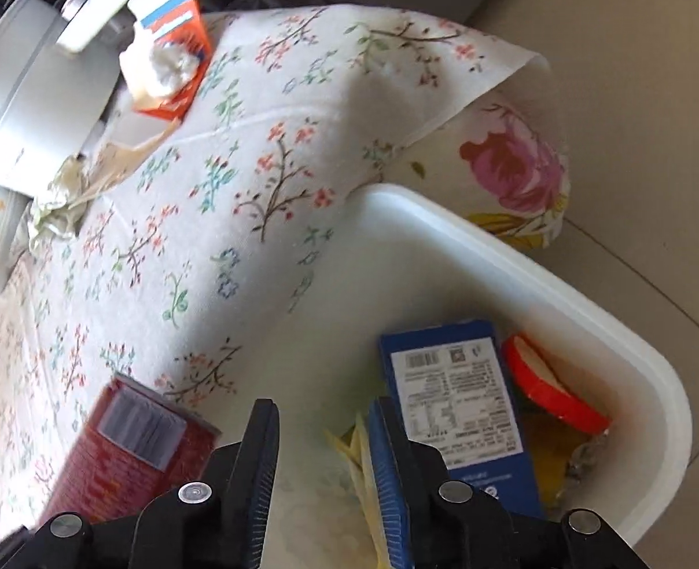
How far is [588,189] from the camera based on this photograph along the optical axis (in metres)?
0.413

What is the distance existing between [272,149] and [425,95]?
0.088 metres

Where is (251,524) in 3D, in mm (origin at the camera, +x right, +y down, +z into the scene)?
(-15, 38, 60)

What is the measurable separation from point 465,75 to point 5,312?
0.628 metres

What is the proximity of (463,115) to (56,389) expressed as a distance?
361mm

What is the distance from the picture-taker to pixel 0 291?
0.478m

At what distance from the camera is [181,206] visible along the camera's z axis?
0.241 metres

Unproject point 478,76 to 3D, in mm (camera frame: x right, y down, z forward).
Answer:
(72, -114, 211)

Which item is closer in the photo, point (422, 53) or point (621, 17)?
point (422, 53)

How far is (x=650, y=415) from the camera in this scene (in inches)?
5.85

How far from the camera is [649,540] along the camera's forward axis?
0.288 meters

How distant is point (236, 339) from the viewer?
0.729ft

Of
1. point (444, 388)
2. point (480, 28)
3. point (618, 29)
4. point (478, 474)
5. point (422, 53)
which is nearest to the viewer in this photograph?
point (422, 53)

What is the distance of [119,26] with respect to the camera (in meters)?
0.500

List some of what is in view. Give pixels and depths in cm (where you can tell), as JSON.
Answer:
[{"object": "blue carton", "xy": [461, 402], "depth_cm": 29.5}, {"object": "red-rimmed lid", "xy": [554, 385], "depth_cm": 27.5}, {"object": "bin", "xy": [611, 321], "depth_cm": 14.8}, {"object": "yellow wrapper", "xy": [380, 559]}]

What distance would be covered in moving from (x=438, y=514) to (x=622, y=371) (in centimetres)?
14.0

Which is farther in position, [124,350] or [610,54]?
[610,54]

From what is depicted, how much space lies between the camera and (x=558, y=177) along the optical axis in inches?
11.45
